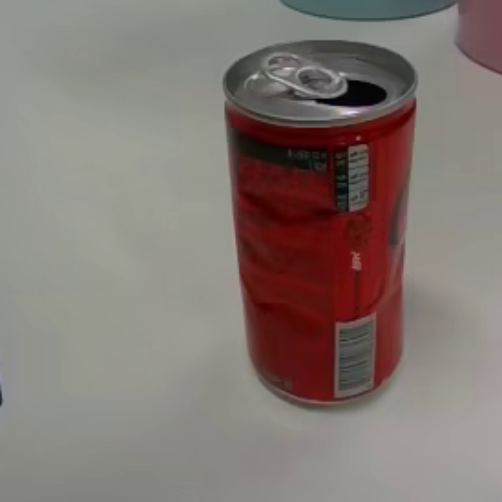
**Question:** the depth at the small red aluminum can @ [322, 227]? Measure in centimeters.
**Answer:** 18.6

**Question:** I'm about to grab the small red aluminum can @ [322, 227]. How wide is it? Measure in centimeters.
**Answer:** 4.8

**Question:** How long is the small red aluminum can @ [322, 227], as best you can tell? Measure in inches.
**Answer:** 4.4

